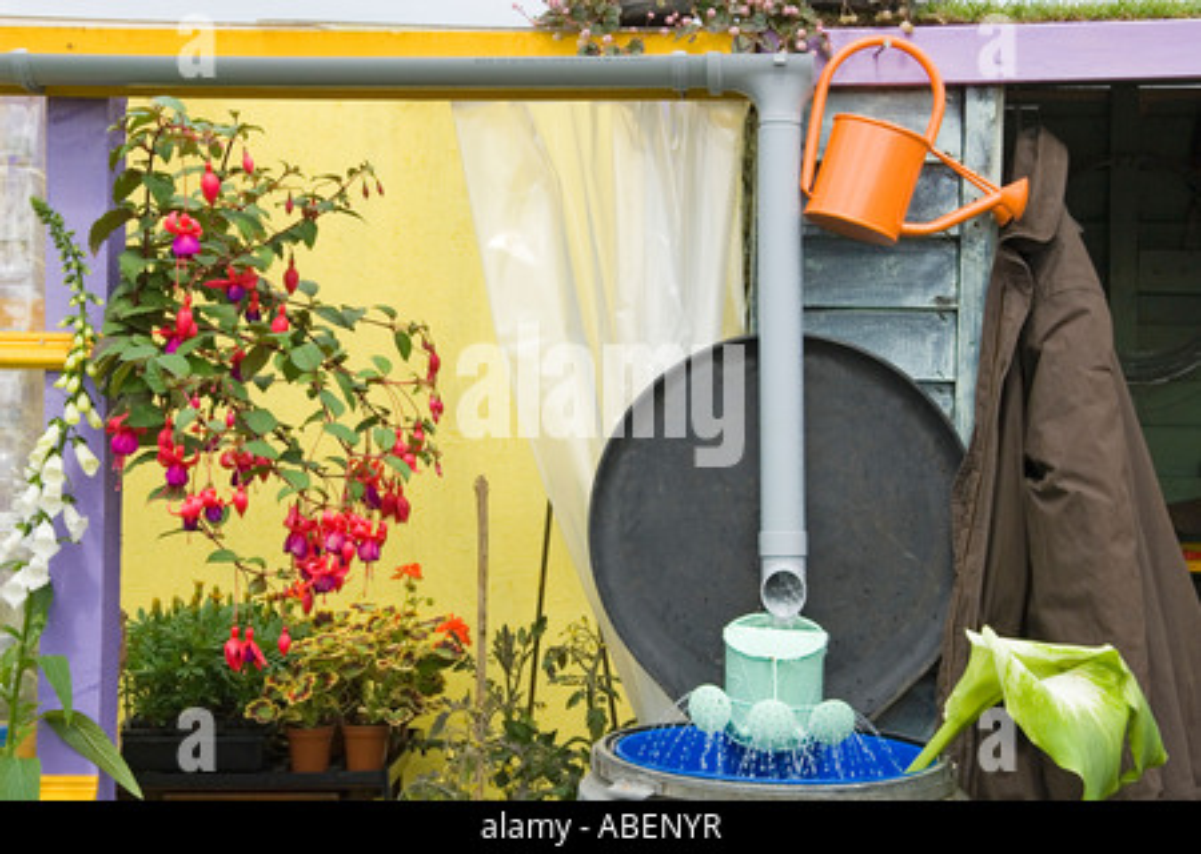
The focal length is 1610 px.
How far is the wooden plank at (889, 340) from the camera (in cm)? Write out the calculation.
Endpoints: (805, 332), (956, 337)
Actual size ≈ 29.0 cm
Size in the image = √((956 - 805)² + (337 - 332)²) = 151 px
Distance = focal length × actual size / size in the image = 1610 × 29.0 / 151 = 309.2 cm
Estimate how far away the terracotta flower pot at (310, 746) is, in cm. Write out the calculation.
Endpoints: (286, 735), (334, 735)
Actual size ≈ 10.8 cm
Size in the image = 334 - 286 = 48 px
Distance = focal length × actual size / size in the image = 1610 × 10.8 / 48 = 362.2 cm
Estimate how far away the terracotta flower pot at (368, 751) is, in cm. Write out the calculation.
Endpoints: (343, 746), (389, 746)
Actual size ≈ 10.5 cm
Size in the image = 389 - 343 = 46 px
Distance = focal length × actual size / size in the image = 1610 × 10.5 / 46 = 367.5 cm
